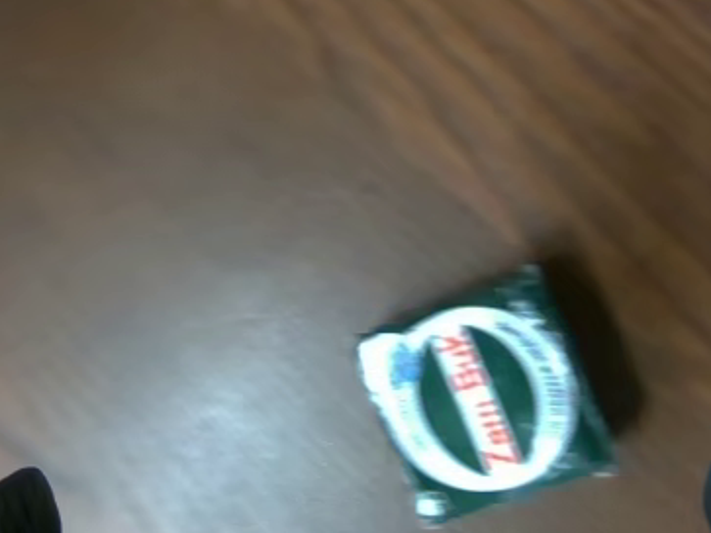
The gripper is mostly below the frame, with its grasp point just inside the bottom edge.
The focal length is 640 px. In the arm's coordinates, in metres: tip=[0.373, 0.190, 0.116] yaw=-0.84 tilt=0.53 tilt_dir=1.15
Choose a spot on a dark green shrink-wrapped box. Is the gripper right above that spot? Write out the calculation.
Dark green shrink-wrapped box: at (471, 369)
Going straight down, the gripper lands at: (440, 408)
Offset right in the picture ≈ 0.009 m
Offset up in the picture ≈ 0.013 m
Picture right, in the arm's axes = (cos(yaw), sin(yaw)) = (cos(-0.84), sin(-0.84)) = (0.667, -0.745)
Picture up, in the arm's axes = (-sin(yaw), cos(yaw)) = (0.745, 0.667)
Move = offset right × picture right + offset up × picture up = 0.009 × (0.667, -0.745) + 0.013 × (0.745, 0.667) = (0.016, 0.002) m
New position = tip + move = (0.373, 0.190) + (0.016, 0.002) = (0.389, 0.192) m
Distance to move = √(0.016² + 0.002²) = 0.016 m
Lined up (within 0.02 m)? 0.016 < 0.02, so yes
